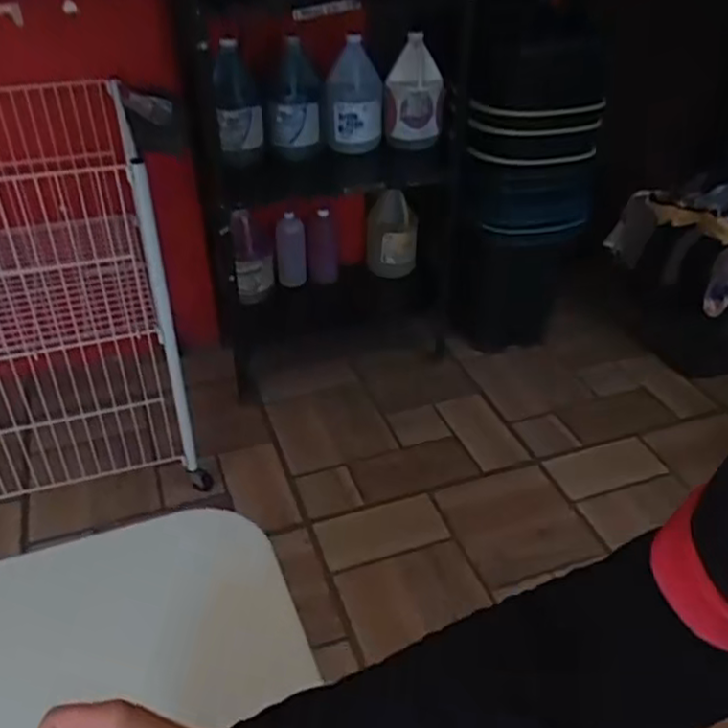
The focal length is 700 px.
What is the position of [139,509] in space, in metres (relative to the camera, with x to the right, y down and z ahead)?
(-0.519, 0.335, 1.612)

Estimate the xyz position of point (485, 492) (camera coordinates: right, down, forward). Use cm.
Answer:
(29.2, 31.0, 167.8)

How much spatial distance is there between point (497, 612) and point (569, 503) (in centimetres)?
140.7

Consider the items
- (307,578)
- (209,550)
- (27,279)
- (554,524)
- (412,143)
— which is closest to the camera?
(209,550)

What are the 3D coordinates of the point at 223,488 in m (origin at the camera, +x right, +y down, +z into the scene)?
(-0.331, 0.293, 1.645)

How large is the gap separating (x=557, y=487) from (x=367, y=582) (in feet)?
1.90

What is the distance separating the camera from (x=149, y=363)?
152.2 cm

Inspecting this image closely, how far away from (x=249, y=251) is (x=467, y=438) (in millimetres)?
790

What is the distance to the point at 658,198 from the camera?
84.63 inches

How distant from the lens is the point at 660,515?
5.553ft

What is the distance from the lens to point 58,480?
1.52 meters

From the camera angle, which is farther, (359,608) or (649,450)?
(649,450)

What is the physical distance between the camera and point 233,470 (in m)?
1.68

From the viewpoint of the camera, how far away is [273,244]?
1870 mm

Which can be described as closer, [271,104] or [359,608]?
[359,608]

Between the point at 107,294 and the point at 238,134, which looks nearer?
the point at 107,294

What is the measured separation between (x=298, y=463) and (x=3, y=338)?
98.6 centimetres

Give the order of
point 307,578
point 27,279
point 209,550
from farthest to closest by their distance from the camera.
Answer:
point 307,578 > point 27,279 > point 209,550

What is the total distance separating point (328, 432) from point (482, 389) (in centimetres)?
46.1

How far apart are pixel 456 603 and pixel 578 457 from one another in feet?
1.95

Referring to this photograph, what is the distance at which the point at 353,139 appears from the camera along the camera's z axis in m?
1.72

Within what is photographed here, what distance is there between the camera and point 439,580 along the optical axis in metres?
1.46

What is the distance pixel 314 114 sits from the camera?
1.67 meters
